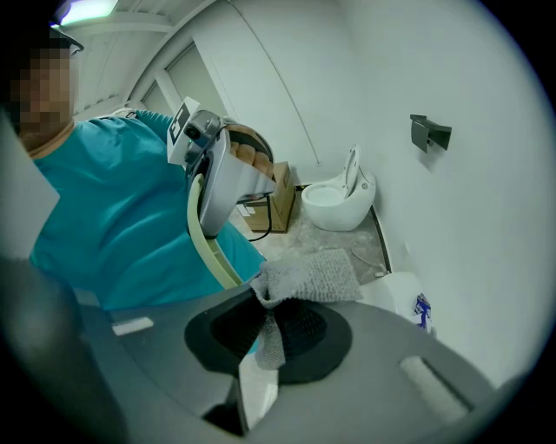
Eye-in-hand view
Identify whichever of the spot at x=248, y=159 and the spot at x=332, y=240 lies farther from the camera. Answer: The spot at x=332, y=240.
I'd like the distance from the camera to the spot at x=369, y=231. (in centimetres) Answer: 117.5 cm.
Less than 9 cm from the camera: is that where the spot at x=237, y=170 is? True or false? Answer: False.
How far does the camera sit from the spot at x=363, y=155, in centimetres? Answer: 121.5 cm.
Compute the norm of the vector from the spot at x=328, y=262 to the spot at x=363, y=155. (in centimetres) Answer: 164.2 cm.
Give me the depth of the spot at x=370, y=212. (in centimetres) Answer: 131.2 cm.
